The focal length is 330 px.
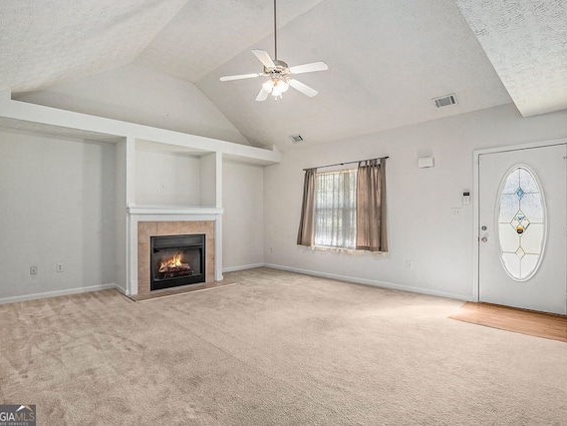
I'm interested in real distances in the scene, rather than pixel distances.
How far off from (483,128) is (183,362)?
186 inches

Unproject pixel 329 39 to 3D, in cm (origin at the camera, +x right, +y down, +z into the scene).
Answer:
(61, -228, 426)

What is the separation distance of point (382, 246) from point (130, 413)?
437 centimetres

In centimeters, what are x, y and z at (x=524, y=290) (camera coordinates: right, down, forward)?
(315, 102, 418)

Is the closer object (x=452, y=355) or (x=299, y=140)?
(x=452, y=355)

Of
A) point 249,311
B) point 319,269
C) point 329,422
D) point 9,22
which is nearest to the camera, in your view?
point 329,422

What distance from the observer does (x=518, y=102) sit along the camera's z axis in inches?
144

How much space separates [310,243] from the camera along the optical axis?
6.62 m

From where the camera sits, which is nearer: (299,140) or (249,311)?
(249,311)

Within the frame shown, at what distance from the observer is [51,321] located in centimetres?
381

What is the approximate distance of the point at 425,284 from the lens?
16.6 ft

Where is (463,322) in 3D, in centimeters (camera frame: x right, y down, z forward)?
(209, 127, 372)

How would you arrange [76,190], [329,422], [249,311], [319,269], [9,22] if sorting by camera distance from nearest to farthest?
[329,422], [9,22], [249,311], [76,190], [319,269]

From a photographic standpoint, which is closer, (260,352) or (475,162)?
(260,352)

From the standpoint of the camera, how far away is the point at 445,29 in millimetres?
3634

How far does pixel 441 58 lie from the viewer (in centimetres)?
397

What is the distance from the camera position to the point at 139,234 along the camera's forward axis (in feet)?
16.9

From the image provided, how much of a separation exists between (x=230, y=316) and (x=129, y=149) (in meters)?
3.09

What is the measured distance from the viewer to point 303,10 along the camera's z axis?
406 centimetres

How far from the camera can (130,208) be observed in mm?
5033

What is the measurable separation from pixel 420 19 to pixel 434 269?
343 cm

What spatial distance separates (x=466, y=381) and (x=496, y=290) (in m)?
2.53

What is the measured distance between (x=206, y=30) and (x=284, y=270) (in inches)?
187
